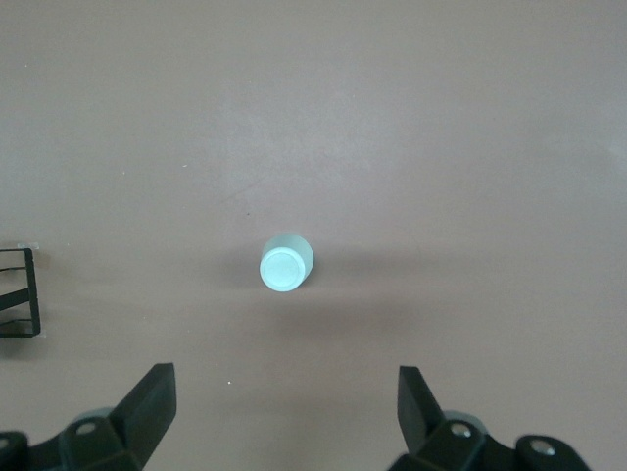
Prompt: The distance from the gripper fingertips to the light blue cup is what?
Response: ~30.7 centimeters

